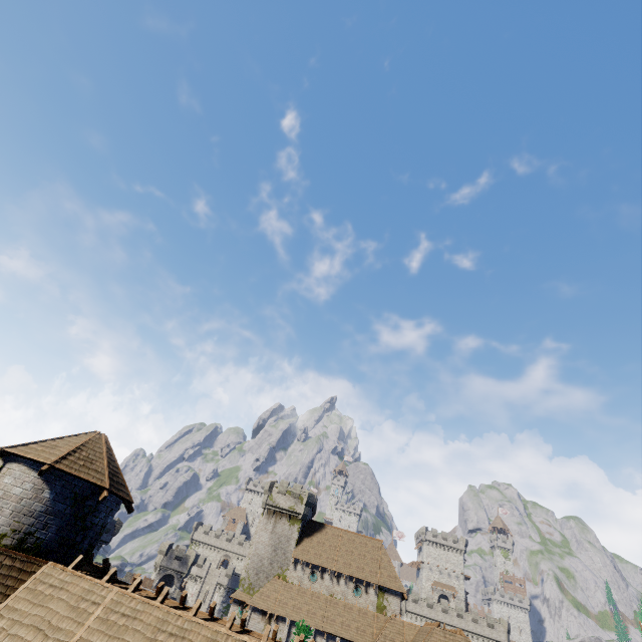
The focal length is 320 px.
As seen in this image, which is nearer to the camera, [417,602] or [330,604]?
[330,604]

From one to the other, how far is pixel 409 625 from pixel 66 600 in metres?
39.8

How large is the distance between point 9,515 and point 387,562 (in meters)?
47.1

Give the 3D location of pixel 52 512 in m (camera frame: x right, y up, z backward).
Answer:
(-10.68, -7.61, -12.78)

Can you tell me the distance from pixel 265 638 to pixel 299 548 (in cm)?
4141

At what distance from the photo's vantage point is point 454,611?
67.2 m

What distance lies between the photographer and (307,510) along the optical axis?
48.4m

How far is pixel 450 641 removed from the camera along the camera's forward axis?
28922mm

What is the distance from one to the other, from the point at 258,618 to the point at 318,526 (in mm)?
13715

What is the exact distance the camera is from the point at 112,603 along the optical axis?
1095 centimetres

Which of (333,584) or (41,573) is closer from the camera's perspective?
(41,573)

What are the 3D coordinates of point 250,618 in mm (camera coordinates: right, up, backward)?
(-8461, -35586, -38406)

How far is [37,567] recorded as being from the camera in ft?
38.5

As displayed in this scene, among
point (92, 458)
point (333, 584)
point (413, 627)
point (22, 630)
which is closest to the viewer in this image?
point (22, 630)

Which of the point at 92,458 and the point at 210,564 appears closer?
the point at 92,458

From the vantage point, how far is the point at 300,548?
45656mm

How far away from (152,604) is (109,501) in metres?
5.47

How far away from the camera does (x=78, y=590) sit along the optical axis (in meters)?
11.2

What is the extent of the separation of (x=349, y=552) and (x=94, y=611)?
1724 inches

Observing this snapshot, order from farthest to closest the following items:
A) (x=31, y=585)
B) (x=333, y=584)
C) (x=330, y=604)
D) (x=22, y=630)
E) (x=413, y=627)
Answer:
(x=333, y=584)
(x=330, y=604)
(x=413, y=627)
(x=31, y=585)
(x=22, y=630)

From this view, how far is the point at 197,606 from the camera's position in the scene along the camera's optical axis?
1121cm

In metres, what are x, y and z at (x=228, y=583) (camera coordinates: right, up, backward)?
(-19.60, -55.42, -67.81)

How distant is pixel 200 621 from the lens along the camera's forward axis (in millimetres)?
10680
